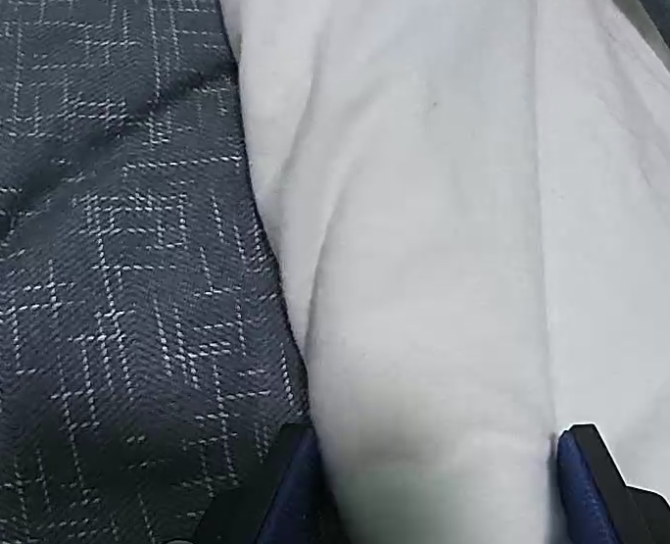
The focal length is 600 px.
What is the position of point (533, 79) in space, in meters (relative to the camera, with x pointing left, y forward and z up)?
(-0.056, 0.159, 0.055)

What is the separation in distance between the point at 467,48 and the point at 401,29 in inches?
0.79

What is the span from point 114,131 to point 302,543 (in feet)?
0.303

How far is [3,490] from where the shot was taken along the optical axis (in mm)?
89

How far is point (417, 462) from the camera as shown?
104 mm

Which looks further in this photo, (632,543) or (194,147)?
(194,147)

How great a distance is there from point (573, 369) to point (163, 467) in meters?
0.092

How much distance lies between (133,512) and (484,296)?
8.1 centimetres

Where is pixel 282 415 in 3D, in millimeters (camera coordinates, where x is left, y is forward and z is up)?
(11, 117, -28)

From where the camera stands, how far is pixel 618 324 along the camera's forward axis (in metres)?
0.140

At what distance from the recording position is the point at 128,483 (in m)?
0.100

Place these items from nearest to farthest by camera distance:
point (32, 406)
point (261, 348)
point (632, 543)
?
point (632, 543) < point (32, 406) < point (261, 348)

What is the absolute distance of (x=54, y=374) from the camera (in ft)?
0.331

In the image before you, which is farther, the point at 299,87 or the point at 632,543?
the point at 299,87

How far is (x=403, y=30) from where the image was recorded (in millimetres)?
145

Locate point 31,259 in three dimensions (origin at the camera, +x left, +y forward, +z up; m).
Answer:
(0.059, 0.106, 0.002)

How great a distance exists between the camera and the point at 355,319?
0.114m

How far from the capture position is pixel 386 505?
0.103 metres

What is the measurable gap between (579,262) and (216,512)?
0.105m

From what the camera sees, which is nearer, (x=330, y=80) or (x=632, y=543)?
(x=632, y=543)

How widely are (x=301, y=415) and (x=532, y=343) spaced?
0.050 metres

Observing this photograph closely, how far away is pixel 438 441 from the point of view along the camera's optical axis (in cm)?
10.5

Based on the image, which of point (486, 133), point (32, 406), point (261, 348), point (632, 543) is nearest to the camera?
point (632, 543)
